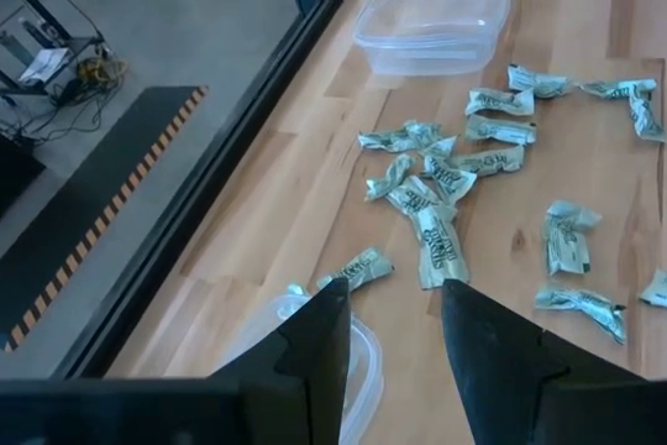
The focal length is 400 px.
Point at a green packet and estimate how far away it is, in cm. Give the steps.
Position in the image: (511, 131)
Endpoints: (467, 126), (536, 133)
Span in pixels = sqrt((536 - 467)**2 + (133 - 126)**2) = 69 px
True span ~ 5.4 cm
Distance from the camera = focal length * true span / span in pixels = 400 * 5.4 / 69 = 31.3 cm
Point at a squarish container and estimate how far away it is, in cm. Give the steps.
Position in the image: (424, 37)
Endpoints: (355, 37), (497, 37)
Span in pixels = 497 - 355 = 142 px
True span ~ 13.3 cm
Distance from the camera = focal length * true span / span in pixels = 400 * 13.3 / 142 = 37.5 cm
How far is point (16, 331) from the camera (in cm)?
155.0
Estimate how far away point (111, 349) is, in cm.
31.6
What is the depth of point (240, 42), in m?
2.385
